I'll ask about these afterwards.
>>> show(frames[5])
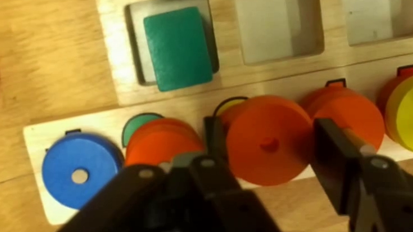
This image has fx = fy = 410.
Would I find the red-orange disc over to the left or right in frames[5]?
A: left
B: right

B: right

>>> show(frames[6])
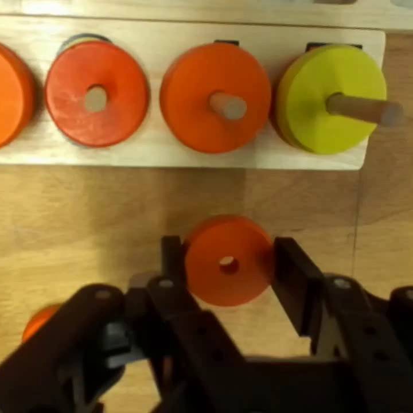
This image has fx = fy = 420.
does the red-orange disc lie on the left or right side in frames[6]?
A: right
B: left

B: left

